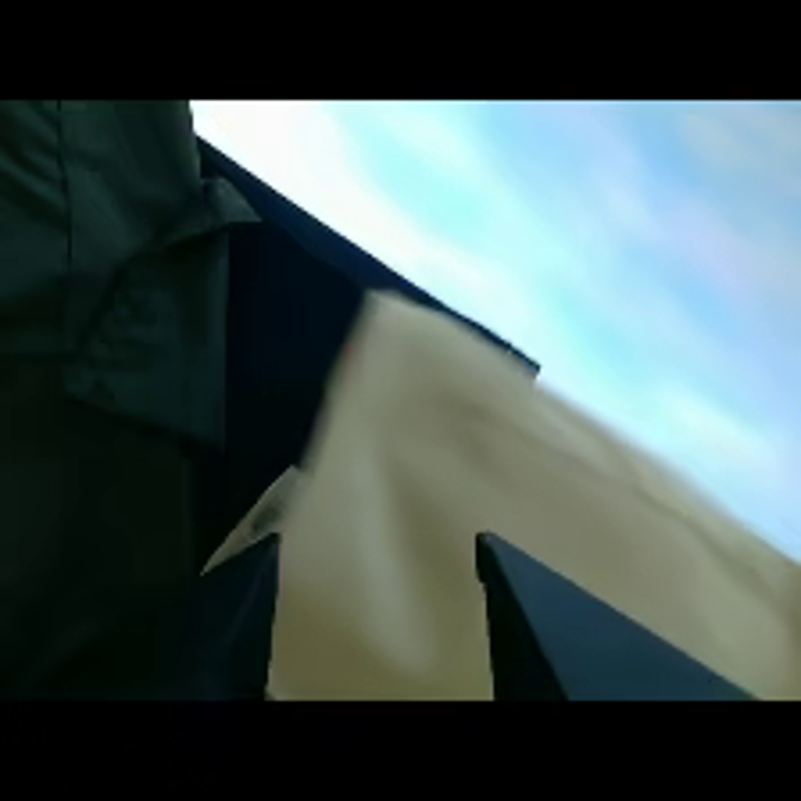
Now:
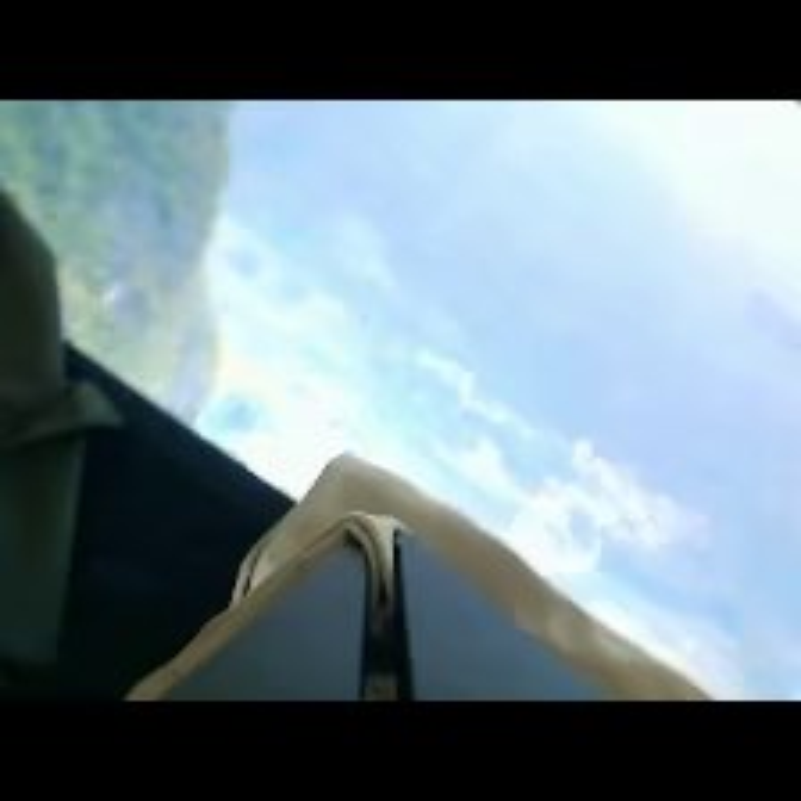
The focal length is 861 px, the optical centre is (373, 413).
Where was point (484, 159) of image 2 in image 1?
out of view
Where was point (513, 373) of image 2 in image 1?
[638, 149]
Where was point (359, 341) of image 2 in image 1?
[480, 124]
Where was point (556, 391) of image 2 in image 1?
[682, 166]
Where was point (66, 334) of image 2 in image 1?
[196, 135]
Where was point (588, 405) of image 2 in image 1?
[716, 180]
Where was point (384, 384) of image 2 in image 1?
[505, 168]
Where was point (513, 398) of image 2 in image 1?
[637, 176]
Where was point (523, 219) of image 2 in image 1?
out of view
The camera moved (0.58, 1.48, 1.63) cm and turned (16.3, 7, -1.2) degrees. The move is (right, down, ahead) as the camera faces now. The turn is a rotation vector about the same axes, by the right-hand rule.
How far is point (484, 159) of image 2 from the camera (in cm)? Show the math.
Same point in image 1: out of view, so can't triangulate
Estimated depth ≈ 39.5 cm
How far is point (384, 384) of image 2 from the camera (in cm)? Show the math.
Same point in image 1: (505, 168)
Lens distortion: small
Without the rotation = (505, 168) rotated by (-16.3, -7, 1.2) degrees = (398, 422)
Parallax in y = 422 - 384 = 38 px
Pixels from centre = 422 - 413 = 9 px
Depth = (focal length × move down - pixels from centre × move ahead) / parallax = (861 × 1.48 - 9 × 1.63) / 38 = (1274.28 - 14.67) / 38 = 1259.61 / 38 = 33.1 cm
